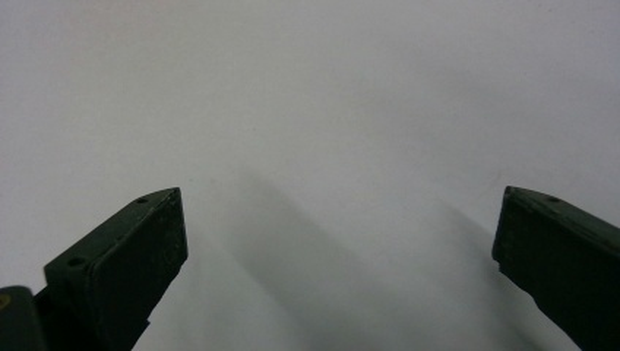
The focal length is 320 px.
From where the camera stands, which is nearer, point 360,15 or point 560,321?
point 560,321

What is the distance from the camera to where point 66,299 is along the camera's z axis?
0.180ft

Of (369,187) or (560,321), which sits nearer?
(560,321)

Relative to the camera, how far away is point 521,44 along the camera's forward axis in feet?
0.446

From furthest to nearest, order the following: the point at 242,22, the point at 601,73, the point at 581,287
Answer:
the point at 242,22
the point at 601,73
the point at 581,287

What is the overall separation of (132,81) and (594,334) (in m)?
0.185

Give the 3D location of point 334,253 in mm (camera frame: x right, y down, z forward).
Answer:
(9, 27, 111)

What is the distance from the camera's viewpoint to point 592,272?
0.061 meters

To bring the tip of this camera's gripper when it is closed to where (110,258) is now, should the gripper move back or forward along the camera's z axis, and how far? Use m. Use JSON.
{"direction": "back", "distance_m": 0.054}

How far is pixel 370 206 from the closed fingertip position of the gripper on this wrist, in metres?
0.015

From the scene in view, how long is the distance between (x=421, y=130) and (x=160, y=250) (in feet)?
0.331

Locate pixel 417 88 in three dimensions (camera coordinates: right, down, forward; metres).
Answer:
(0.045, -0.036, 0.134)

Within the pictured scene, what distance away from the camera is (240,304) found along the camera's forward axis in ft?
0.354

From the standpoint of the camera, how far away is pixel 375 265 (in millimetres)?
108

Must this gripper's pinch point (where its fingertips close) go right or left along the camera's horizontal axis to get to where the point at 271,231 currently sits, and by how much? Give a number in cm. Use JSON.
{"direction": "left", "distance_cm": 2.3}

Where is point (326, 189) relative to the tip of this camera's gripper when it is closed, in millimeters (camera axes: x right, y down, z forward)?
(-2, -1, 8)

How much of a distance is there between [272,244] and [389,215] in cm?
4.3

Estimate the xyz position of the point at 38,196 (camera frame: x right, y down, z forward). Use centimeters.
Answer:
(-11.5, 0.9, 13.4)

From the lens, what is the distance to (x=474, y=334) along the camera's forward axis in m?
0.097

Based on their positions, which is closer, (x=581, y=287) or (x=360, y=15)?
(x=581, y=287)

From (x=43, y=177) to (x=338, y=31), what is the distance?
0.148 meters

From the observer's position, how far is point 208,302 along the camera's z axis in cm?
11.0

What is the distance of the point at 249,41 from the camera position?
154mm

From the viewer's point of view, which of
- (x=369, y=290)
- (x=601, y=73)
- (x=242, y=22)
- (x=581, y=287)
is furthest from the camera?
(x=242, y=22)

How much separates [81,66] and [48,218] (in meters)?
0.080

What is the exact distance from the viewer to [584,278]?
63mm
